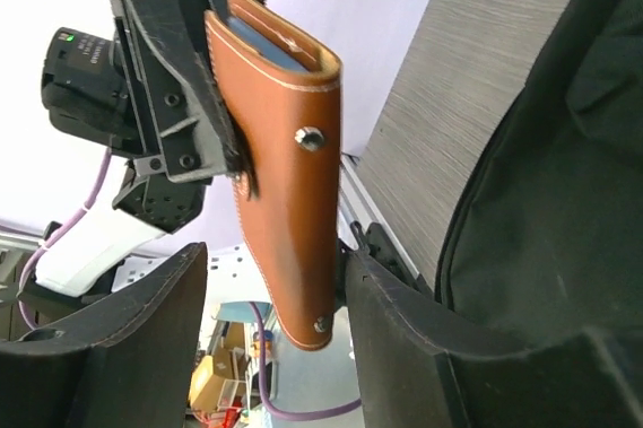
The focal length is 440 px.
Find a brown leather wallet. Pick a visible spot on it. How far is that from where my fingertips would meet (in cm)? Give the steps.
Where the fingertips would meet: at (274, 254), depth ~ 14.9 cm
Brown leather wallet: at (285, 111), depth ~ 10.4 cm
Ahead = object depth - fingertip depth = 10.4 - 14.9 = -4.5 cm
Right of the fingertips ~ 0.3 cm
Down from the fingertips ~ -3.9 cm
Straight-line distance = sqrt(ahead**2 + right**2 + down**2) = sqrt((-4.5)**2 + 0.3**2 + (-3.9)**2) = 6.0 cm
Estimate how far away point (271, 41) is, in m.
0.12
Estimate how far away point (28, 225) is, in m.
0.75
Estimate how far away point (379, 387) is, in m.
0.09
